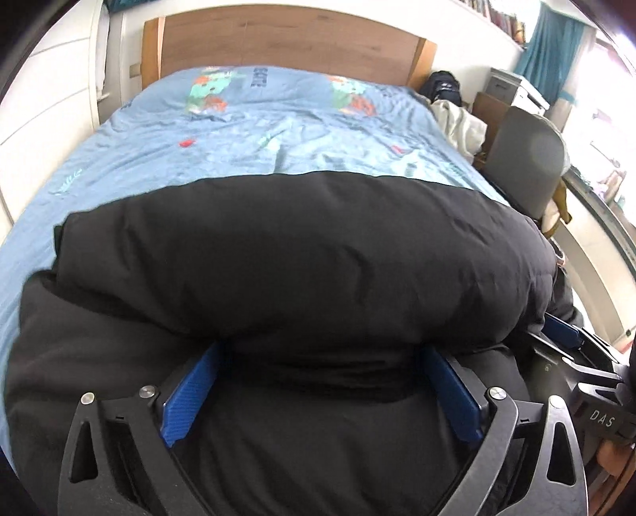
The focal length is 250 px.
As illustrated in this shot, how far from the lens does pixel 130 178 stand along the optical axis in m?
0.337

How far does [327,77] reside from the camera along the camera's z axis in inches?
32.14

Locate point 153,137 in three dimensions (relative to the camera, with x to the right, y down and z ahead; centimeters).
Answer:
(-45.1, -35.5, 46.2)

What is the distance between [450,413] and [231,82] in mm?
1079

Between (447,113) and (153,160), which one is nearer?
(153,160)

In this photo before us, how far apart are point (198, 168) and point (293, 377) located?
42.3cm

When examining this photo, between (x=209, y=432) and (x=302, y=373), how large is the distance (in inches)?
1.99

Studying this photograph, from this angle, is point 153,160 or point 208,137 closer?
point 153,160

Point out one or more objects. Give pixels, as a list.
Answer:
- bed (119, 158)

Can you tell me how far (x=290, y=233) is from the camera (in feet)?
0.284

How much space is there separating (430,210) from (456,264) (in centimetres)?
2.6

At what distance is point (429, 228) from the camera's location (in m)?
0.095

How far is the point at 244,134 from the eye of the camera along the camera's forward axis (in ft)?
1.659

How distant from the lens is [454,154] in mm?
770

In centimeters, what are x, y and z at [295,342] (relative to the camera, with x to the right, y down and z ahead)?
(-1.0, 2.8, 9.1)

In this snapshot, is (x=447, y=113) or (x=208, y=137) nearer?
(x=208, y=137)

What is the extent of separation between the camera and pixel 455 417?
72 millimetres

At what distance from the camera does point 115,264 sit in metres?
0.083
